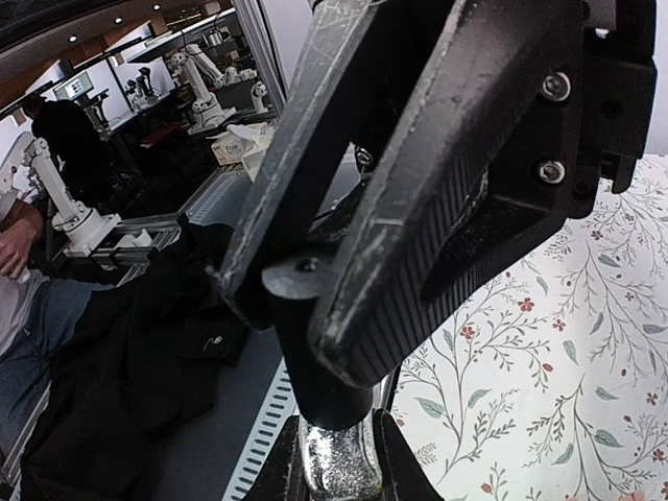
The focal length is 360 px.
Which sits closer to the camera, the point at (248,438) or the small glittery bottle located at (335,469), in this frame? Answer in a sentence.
Of the point at (248,438) and the small glittery bottle located at (335,469), the lower depth value goes to the small glittery bottle located at (335,469).

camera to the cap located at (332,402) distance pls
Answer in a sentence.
Looking through the camera, the cap located at (332,402) is about 6.2 centimetres away.

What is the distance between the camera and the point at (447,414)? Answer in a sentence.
The range from the camera to the point at (447,414) is 29.6 centimetres.

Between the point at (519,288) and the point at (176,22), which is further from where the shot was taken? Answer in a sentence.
Of the point at (176,22) and the point at (519,288), the more distant from the viewpoint is the point at (176,22).

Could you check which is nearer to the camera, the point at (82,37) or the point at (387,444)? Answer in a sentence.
Out of the point at (82,37) and the point at (387,444), closest to the camera is the point at (387,444).

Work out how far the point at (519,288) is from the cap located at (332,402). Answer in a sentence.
A string stretched from the point at (519,288) to the cap located at (332,402) would measure 37.9 centimetres.

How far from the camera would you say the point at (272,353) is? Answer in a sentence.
The picture puts the point at (272,353) at a depth of 40.9 centimetres.

